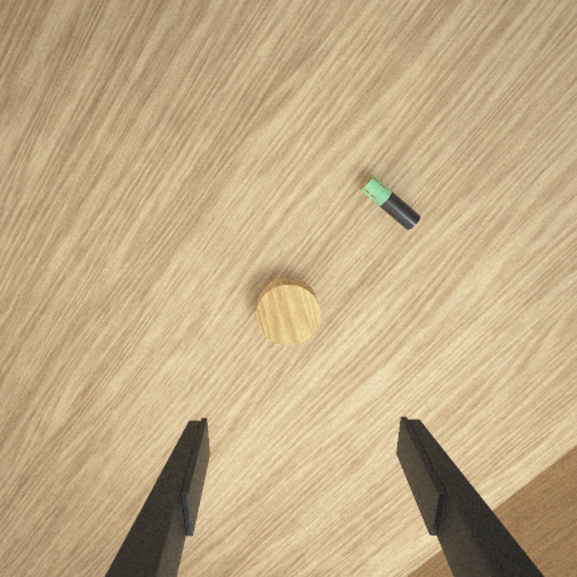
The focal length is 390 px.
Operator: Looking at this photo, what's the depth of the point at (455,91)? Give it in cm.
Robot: 29.0 centimetres, roughly.
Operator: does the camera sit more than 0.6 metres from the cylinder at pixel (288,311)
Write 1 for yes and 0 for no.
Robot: 0
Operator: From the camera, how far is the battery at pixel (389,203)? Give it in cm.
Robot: It's 29.8 centimetres away.
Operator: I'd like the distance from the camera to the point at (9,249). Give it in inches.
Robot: Somewhere near 12.3 inches.
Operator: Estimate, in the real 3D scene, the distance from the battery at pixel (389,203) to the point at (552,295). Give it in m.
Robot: Straight line: 0.167 metres.
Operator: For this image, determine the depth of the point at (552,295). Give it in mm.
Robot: Around 339 millimetres.
